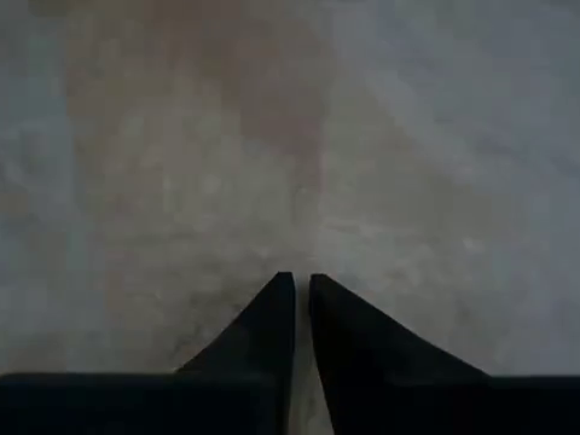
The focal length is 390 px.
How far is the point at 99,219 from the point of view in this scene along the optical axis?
0.328 feet

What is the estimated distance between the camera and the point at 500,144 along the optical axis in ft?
0.441

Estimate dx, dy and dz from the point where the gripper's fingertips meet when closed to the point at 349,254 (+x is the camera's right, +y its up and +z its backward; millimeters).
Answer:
(15, 9, -4)

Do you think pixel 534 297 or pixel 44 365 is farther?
pixel 534 297

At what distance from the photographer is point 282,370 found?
6.3 centimetres

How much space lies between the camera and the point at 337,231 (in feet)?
0.376

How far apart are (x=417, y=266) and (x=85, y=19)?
0.124 meters

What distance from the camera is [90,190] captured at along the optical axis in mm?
102

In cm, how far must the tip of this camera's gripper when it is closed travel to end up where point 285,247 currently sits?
1.2

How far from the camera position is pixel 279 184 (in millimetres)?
114

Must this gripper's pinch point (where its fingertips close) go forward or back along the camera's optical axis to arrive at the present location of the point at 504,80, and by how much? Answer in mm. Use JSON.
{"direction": "forward", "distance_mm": 32}

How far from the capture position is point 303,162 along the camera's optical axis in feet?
0.385

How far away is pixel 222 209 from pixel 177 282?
0.023 m

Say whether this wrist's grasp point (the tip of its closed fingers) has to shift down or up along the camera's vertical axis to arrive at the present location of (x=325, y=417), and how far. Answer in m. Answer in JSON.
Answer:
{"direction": "down", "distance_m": 0.032}

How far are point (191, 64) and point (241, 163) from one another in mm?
35

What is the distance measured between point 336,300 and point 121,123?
0.077 meters

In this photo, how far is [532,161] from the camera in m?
0.135

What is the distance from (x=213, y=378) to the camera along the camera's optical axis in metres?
0.034

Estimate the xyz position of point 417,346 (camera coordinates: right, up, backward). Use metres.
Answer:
(0.021, -0.021, -0.066)

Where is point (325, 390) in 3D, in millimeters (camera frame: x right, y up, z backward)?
(8, -39, -89)

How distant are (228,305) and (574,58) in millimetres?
154

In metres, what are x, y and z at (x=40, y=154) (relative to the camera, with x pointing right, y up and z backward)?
(-0.067, 0.017, -0.101)
